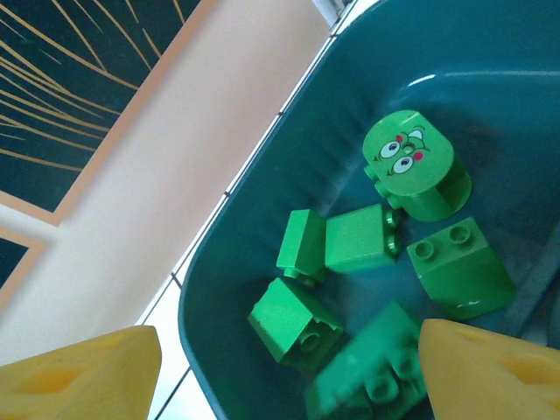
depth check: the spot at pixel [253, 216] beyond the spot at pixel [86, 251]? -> no
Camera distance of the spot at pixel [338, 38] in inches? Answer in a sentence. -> From where the picture was taken, the spot at pixel [338, 38] is about 8.7 inches away.
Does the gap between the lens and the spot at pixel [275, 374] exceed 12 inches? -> no
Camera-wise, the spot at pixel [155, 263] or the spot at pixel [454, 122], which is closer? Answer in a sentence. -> In this photo, of the spot at pixel [155, 263] and the spot at pixel [454, 122], the one closer to the camera is the spot at pixel [454, 122].
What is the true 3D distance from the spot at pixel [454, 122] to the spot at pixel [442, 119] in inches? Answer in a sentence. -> The distance separating the spot at pixel [454, 122] and the spot at pixel [442, 119] is roughly 0.4 inches.
